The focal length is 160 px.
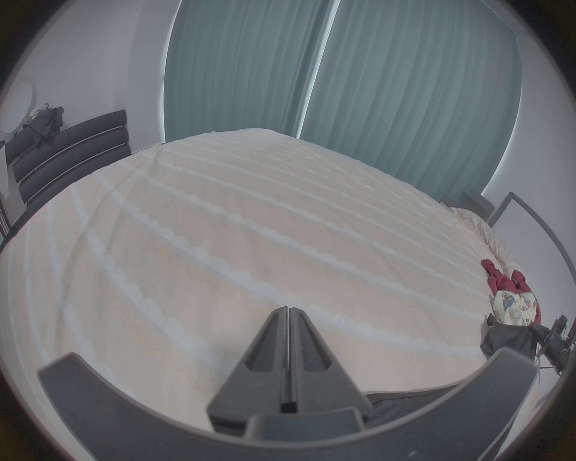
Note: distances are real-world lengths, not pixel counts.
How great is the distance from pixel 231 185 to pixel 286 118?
43.20 inches

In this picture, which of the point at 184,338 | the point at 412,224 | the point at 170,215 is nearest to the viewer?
the point at 184,338

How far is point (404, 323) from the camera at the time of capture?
0.146 metres

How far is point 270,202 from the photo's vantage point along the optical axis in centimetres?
26.8

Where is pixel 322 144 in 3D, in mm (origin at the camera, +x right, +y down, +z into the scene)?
(271, -668, 1104)

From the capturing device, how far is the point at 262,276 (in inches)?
6.34

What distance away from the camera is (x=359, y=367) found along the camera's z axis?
0.352 ft

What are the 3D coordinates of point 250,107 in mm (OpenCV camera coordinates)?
(-302, -1003, 1051)

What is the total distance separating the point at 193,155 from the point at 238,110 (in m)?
1.088

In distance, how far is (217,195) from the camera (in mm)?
250

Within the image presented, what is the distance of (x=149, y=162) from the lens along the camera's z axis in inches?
11.62

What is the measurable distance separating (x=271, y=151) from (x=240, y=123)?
3.175 feet

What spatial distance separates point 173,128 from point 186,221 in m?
1.926

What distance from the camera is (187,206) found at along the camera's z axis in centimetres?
21.3

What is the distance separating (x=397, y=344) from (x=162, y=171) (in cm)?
49.9

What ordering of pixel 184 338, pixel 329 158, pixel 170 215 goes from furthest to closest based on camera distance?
pixel 329 158
pixel 170 215
pixel 184 338

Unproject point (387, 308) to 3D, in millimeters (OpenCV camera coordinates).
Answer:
(125, 96, 161)

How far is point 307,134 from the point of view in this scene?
1089mm

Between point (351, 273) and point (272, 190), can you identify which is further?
point (272, 190)

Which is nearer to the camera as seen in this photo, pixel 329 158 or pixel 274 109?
pixel 329 158

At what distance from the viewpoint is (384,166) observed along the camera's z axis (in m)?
1.056

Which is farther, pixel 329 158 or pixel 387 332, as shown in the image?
pixel 329 158

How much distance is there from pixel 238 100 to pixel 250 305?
59.31 inches
